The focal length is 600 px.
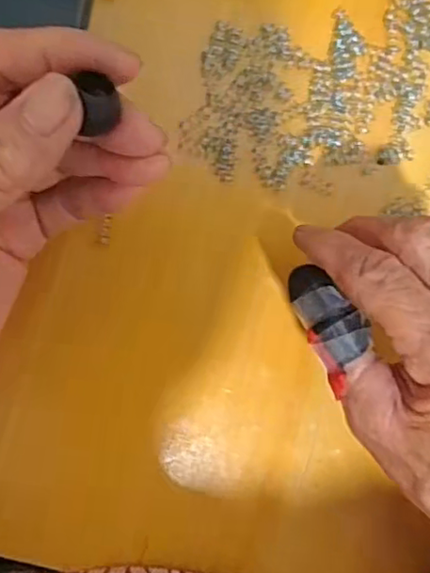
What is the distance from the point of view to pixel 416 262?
0.227 metres

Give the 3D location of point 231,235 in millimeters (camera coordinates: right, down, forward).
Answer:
(8, -26, 299)

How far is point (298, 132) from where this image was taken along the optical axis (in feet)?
0.979

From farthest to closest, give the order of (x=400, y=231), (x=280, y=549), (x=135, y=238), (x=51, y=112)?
(x=280, y=549) → (x=135, y=238) → (x=400, y=231) → (x=51, y=112)

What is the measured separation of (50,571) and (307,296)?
183 millimetres

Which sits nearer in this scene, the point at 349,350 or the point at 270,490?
the point at 349,350

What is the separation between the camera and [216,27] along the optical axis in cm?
28.8

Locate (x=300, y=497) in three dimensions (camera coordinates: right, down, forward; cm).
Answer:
(4.3, 10.5, 31.7)

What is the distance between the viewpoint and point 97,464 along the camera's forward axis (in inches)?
11.78

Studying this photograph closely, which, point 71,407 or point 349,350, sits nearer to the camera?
point 349,350

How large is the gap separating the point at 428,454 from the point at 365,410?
0.026 m

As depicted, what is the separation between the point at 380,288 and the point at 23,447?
184 millimetres

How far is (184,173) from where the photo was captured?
291mm

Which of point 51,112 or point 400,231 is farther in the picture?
point 400,231

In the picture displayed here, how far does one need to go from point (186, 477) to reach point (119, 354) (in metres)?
0.071

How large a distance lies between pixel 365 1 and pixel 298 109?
6.6cm

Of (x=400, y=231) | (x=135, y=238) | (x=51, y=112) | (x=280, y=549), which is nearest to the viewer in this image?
(x=51, y=112)

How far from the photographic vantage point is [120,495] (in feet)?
0.988

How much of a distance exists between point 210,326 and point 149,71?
12.8cm

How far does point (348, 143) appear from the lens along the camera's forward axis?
0.995ft

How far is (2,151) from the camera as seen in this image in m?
0.155

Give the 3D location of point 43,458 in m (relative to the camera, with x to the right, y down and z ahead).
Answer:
(-0.082, 0.082, 0.295)

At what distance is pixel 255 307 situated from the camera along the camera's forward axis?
0.303 metres
